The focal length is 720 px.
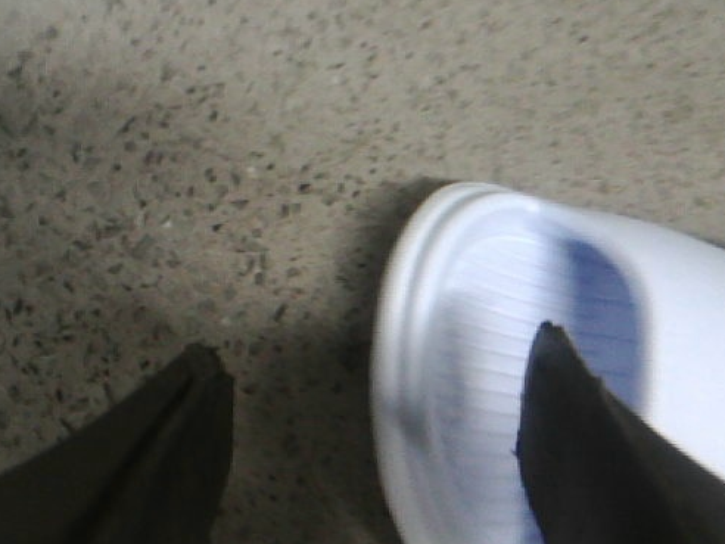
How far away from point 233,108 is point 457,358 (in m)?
0.069

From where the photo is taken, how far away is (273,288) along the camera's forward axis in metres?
0.150

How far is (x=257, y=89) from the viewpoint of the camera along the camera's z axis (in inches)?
6.01

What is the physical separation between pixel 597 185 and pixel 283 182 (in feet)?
0.292

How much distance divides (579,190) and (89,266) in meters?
0.122

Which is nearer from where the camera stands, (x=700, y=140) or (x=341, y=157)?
(x=341, y=157)

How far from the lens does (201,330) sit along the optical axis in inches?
5.62

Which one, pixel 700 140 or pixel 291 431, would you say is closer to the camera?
pixel 291 431

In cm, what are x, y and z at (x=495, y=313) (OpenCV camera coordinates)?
(2.8, 0.9, 15.0)

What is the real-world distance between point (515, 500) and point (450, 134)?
0.084m

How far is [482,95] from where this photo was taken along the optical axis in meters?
0.178

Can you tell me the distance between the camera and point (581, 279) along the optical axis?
0.153 m

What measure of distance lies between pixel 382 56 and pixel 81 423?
0.100 meters

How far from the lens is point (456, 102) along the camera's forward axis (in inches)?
6.87

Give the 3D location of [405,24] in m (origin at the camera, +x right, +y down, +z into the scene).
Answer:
(0.010, -0.059, 0.170)

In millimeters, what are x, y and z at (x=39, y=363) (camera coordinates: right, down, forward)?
(-56, 16, 130)

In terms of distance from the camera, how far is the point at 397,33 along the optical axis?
0.555 ft

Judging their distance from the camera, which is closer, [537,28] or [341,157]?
[341,157]

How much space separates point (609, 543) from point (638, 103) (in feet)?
0.485

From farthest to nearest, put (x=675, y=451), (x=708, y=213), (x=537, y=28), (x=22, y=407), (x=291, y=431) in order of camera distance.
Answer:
(x=708, y=213) > (x=537, y=28) > (x=291, y=431) > (x=22, y=407) > (x=675, y=451)

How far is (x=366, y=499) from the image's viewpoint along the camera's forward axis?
0.506 ft

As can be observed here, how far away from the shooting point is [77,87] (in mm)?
137

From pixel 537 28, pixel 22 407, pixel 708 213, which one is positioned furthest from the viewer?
pixel 708 213
